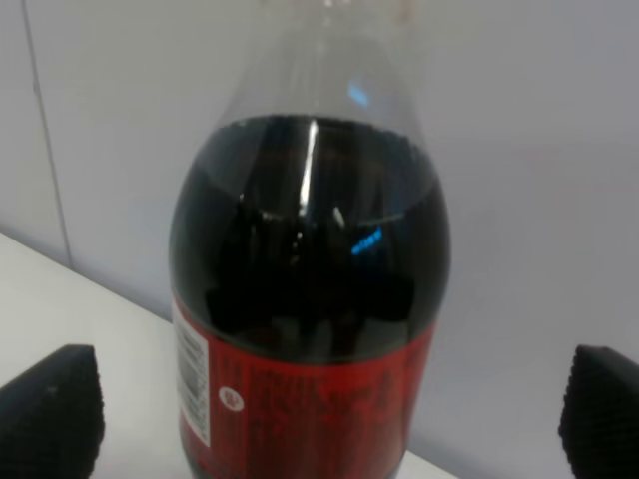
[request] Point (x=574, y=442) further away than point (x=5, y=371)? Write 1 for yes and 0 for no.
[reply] 0
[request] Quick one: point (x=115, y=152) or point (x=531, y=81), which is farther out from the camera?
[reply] Point (x=115, y=152)
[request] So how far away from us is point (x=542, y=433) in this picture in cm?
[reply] 11.8 centimetres
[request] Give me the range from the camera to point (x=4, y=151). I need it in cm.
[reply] 34.9 centimetres
